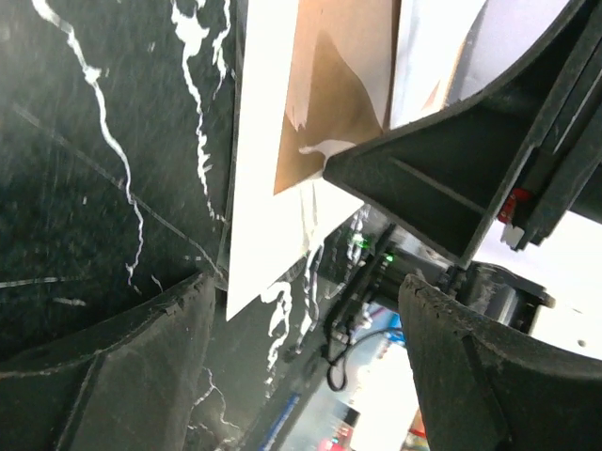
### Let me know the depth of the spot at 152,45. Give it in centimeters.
9.3

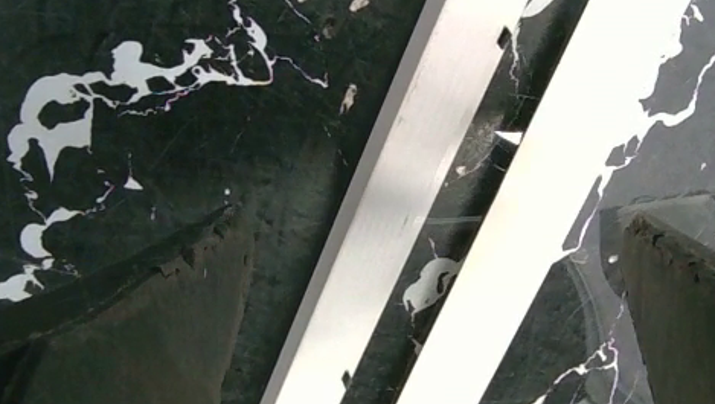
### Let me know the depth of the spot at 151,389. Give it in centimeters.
10.7

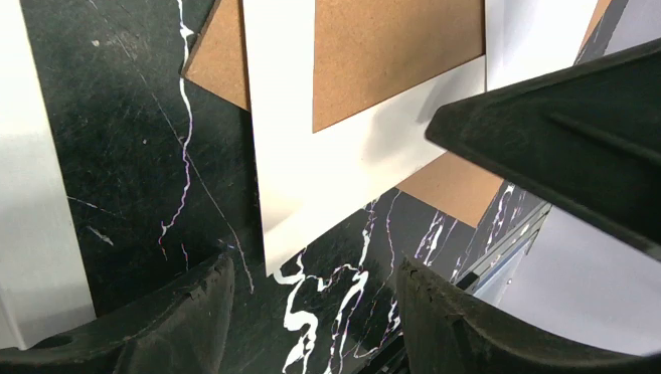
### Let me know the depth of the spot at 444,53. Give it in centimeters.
19.1

